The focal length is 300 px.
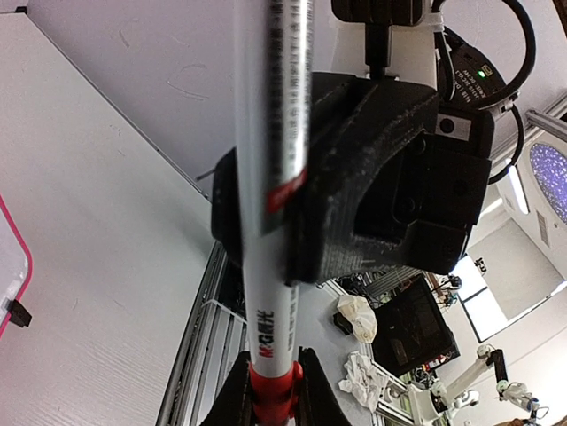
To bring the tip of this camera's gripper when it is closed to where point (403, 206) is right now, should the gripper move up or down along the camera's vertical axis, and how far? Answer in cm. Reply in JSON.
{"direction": "up", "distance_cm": 5.3}

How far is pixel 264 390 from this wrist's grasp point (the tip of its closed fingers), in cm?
2.8

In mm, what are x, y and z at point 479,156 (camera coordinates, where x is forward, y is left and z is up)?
(99, -80, 20)

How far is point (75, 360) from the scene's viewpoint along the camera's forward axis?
247mm

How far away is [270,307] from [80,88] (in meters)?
0.634

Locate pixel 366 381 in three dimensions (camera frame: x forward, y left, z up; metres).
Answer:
(0.648, -0.227, -0.430)

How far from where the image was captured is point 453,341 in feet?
4.109

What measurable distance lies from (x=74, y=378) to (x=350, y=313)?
0.685 metres

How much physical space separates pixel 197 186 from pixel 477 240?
492.7cm

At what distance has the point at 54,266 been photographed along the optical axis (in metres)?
0.289

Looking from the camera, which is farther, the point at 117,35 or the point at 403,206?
the point at 117,35

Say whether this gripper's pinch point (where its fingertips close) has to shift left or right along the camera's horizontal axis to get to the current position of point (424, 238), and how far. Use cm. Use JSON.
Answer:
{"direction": "right", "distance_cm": 5.6}

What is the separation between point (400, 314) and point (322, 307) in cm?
112.7

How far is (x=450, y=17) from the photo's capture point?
0.449 metres

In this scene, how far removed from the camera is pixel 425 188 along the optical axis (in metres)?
0.098

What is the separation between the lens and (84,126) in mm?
450

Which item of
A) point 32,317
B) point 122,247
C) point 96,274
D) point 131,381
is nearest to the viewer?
point 32,317

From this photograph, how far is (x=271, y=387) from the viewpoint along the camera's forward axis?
0.218 feet

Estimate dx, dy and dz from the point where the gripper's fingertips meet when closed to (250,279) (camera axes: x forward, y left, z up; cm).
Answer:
(-4.2, 0.4, 4.1)

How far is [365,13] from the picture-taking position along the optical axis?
9.7cm

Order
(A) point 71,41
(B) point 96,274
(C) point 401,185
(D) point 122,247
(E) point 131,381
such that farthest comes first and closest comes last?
(A) point 71,41
(D) point 122,247
(B) point 96,274
(E) point 131,381
(C) point 401,185

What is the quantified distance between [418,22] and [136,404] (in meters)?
0.406

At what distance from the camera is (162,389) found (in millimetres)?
310

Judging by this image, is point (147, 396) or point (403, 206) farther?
point (147, 396)

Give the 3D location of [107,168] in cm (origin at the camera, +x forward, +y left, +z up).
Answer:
(45.0, 28.0, 6.7)

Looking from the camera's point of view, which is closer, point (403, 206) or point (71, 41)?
point (403, 206)

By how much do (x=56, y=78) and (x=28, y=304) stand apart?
0.433 metres
